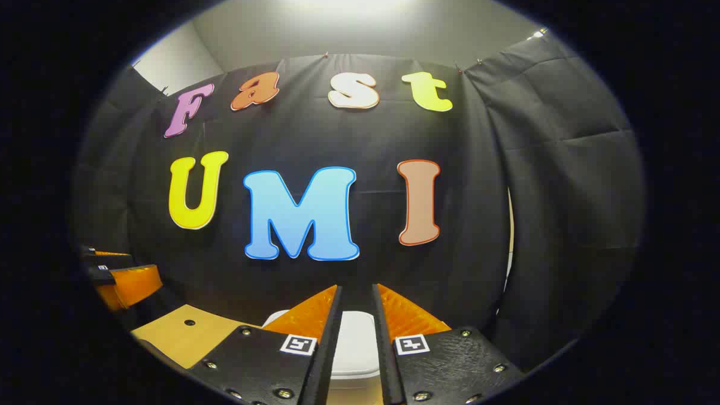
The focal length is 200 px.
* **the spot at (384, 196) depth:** 53.9 centimeters.
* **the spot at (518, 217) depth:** 44.5 centimeters.
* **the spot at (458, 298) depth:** 54.0 centimeters.
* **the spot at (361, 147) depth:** 54.5 centimeters.
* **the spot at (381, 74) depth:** 60.8 centimeters.
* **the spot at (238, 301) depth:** 46.6 centimeters.
